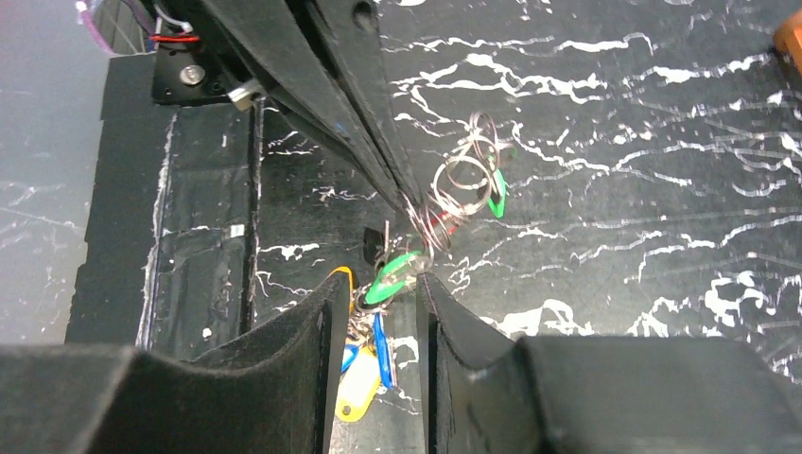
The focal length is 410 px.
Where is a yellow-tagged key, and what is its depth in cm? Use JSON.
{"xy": [360, 380], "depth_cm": 26.1}
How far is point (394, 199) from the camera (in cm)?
17.6
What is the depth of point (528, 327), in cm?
27.3
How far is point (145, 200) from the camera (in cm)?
30.7
